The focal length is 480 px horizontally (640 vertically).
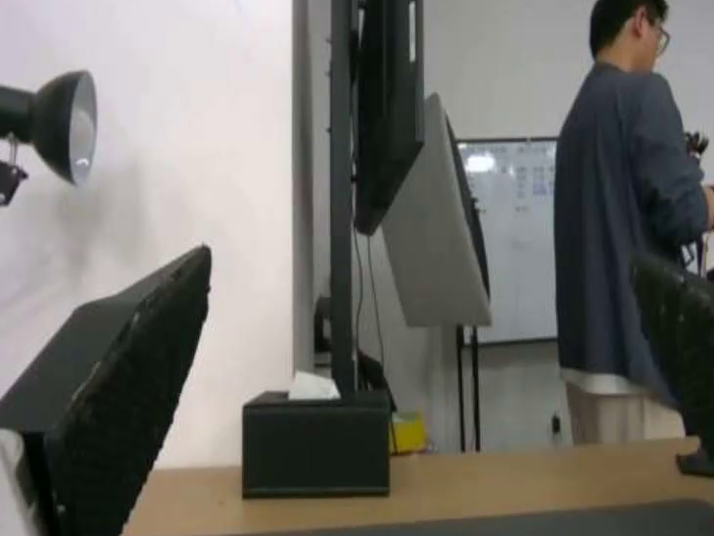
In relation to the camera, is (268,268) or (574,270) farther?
(574,270)

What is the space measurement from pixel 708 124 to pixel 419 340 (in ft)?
6.779

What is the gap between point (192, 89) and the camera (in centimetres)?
84.4

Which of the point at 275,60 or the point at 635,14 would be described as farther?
the point at 635,14

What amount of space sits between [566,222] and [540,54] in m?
1.984

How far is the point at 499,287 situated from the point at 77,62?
2.286 meters

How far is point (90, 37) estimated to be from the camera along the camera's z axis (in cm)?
84.4

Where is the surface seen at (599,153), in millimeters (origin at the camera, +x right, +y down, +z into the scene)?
(609, -216, 1163)

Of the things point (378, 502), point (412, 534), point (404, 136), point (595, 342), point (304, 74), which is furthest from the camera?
point (595, 342)

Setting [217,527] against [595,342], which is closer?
[217,527]

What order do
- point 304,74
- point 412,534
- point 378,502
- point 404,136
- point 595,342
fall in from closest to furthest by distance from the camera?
1. point 412,534
2. point 378,502
3. point 404,136
4. point 304,74
5. point 595,342

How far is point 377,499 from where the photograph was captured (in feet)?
2.081

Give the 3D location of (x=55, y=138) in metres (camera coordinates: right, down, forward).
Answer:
(-0.415, -0.134, 0.648)

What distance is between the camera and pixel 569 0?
295.5cm

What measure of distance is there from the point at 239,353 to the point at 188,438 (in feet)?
0.454

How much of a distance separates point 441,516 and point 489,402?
7.715ft

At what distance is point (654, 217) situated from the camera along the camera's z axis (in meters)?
1.101

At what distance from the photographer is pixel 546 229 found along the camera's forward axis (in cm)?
266.8

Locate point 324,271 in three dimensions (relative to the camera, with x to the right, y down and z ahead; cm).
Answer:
(-19.1, 1.7, 280.7)

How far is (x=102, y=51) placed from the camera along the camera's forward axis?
2.769 feet

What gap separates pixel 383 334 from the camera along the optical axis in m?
2.919

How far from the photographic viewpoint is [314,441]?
2.157ft

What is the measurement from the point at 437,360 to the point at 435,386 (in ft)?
0.399
